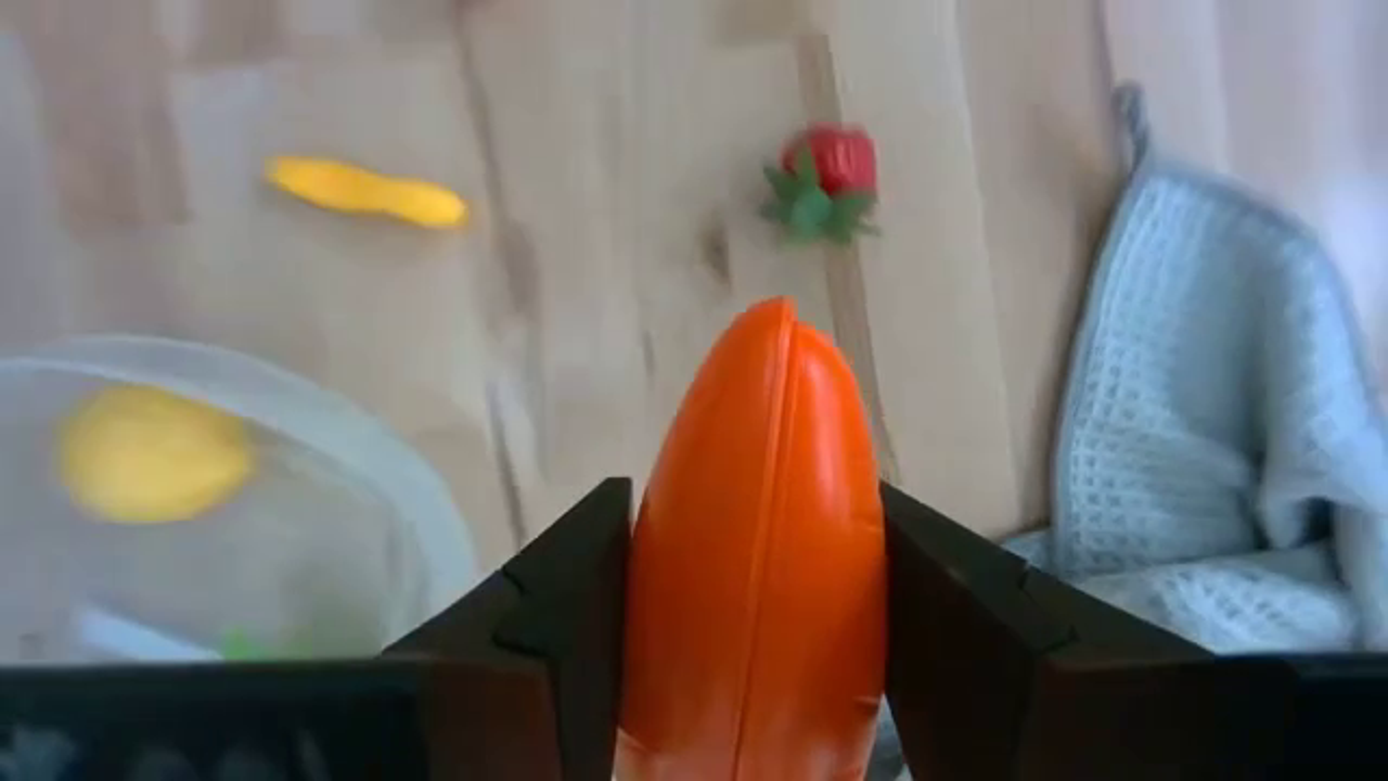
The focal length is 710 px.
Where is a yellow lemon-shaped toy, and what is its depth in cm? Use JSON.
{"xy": [157, 454], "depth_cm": 19.6}
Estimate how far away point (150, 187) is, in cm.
23.2
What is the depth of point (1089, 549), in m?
0.240
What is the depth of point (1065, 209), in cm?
24.3
